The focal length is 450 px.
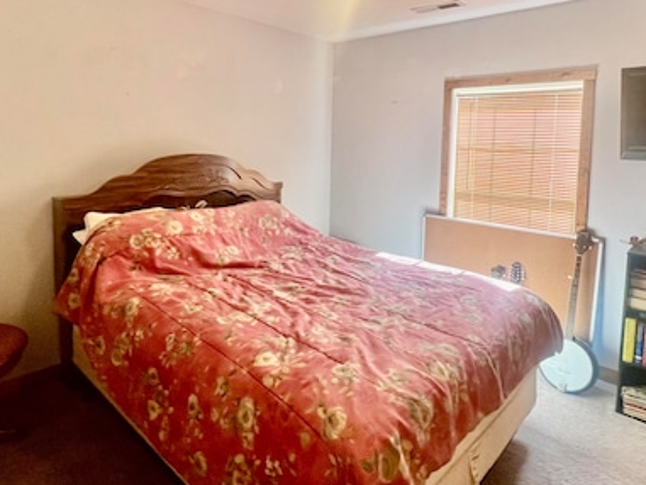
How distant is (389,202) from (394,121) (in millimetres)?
681

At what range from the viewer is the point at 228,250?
2531mm

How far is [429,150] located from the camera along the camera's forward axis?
3.44 m

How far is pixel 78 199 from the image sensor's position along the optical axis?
2.53 meters

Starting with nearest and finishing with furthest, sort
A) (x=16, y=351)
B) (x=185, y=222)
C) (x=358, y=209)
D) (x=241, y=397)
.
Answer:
(x=241, y=397) < (x=16, y=351) < (x=185, y=222) < (x=358, y=209)

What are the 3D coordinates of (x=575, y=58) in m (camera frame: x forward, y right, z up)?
(2.63, 1.58, 1.15)

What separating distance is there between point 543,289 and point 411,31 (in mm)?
2150

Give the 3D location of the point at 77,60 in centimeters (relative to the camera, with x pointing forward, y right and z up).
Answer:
(245, -139, 104)

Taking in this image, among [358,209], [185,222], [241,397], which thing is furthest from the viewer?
[358,209]

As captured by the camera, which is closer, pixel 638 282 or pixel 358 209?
pixel 638 282

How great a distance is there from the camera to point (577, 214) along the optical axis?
280 cm

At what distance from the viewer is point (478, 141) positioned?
127 inches

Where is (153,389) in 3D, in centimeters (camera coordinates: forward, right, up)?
(175, -61, -51)

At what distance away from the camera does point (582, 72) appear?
260cm

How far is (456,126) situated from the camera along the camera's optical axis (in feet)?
10.9

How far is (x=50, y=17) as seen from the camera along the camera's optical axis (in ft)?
7.59

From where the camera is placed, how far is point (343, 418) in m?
1.27

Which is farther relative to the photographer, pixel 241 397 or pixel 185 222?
pixel 185 222

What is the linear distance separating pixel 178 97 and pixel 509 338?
8.05 ft

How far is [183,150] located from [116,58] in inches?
28.4

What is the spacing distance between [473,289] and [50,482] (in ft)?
6.51

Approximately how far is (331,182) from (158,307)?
2.55 m

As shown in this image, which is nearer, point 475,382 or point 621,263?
point 475,382
